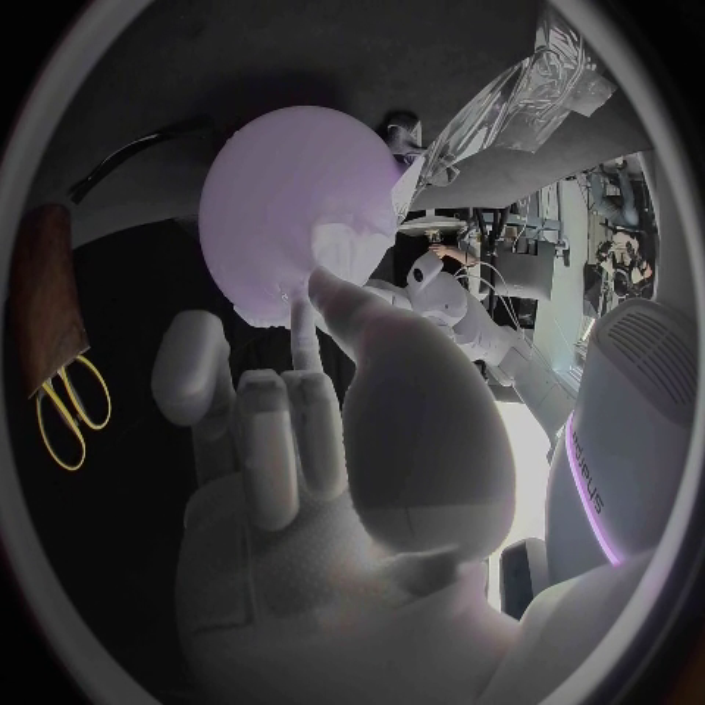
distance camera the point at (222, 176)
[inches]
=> 4.2 inches.
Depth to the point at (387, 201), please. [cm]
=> 12.0 centimetres.
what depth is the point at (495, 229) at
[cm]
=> 60.5 centimetres.
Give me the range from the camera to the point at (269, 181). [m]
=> 0.106 metres.
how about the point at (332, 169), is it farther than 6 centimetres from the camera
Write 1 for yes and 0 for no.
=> 1
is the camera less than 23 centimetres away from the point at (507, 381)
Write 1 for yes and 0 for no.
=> 0
